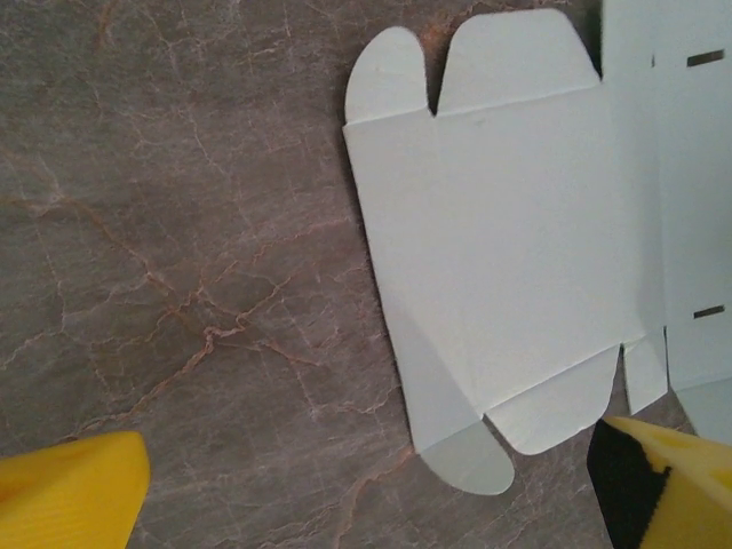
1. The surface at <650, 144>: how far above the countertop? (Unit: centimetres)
Its height is 0.0 cm.
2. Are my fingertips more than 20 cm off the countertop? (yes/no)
no
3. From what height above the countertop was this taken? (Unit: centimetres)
The camera is at 17.0 cm.
